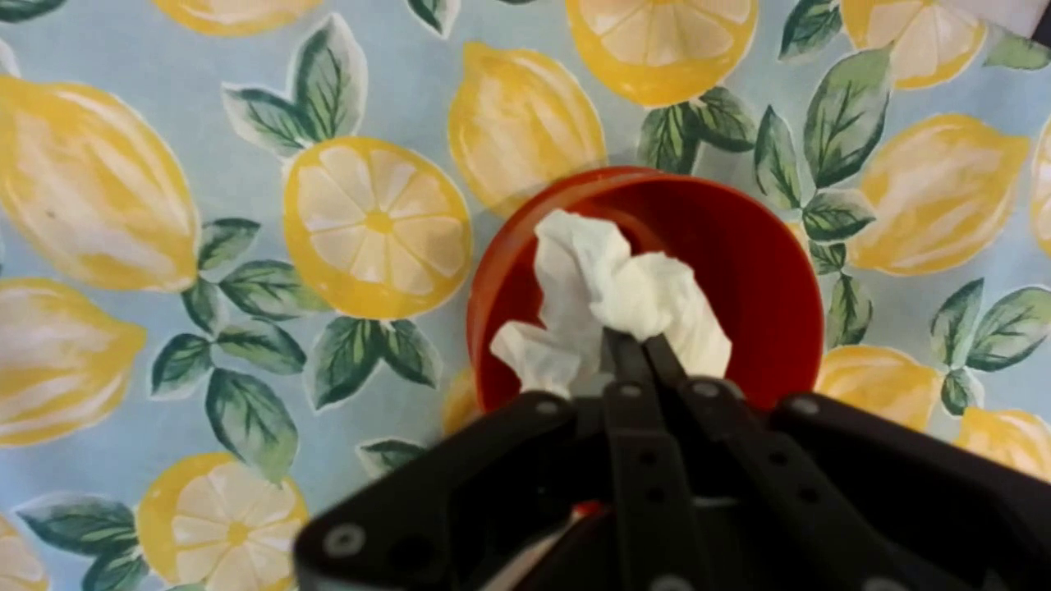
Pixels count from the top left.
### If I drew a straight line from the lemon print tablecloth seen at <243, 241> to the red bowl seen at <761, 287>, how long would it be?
20.8 cm.

